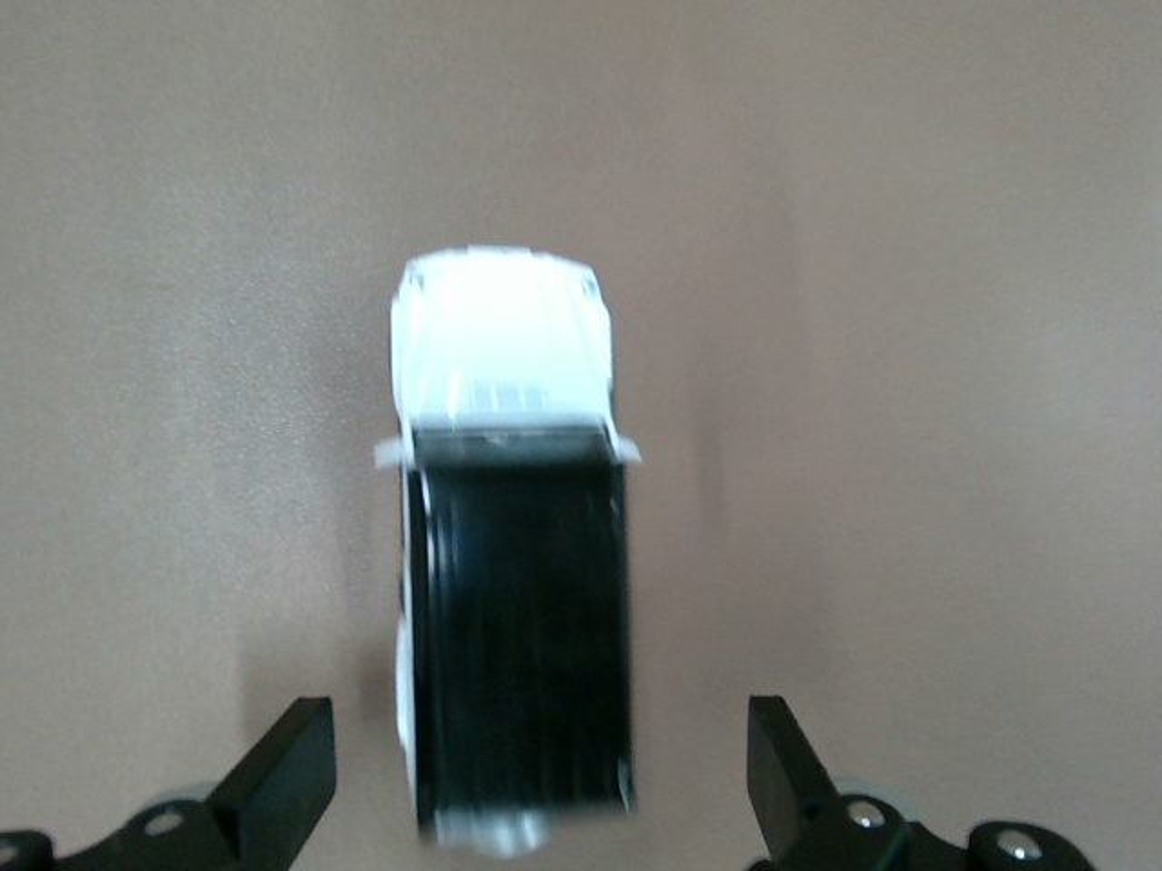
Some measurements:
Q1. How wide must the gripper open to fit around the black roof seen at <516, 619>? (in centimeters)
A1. Measured across, the black roof seen at <516, 619> comes to 4 centimeters.

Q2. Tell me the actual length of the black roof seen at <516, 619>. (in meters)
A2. The true length of the black roof seen at <516, 619>, not its pixel size, is 0.07 meters.

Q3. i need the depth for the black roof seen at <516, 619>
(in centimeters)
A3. In camera coordinates, the black roof seen at <516, 619> has a depth of 12 centimeters.

